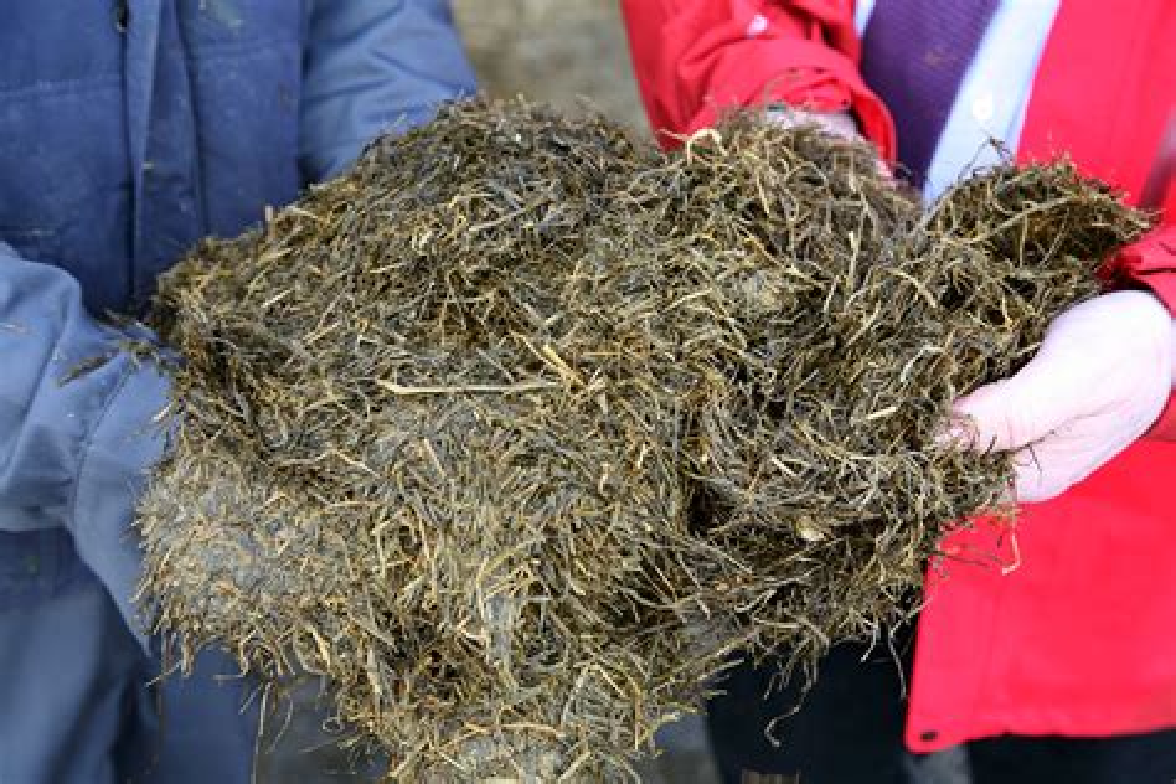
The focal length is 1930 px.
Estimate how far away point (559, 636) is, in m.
0.878
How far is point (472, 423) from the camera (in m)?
0.891
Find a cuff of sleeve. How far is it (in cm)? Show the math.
Position in the image: (120, 482)
Edges: (127, 626), (135, 363)
Span in pixels = √((135 − 127)² + (626 − 363)²) = 263 px
Actual span ≈ 13.0 cm
Distance = focal length × actual span ÷ span in pixels = 1930 × 13.0 ÷ 263 = 95.4 cm
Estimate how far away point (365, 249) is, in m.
0.967
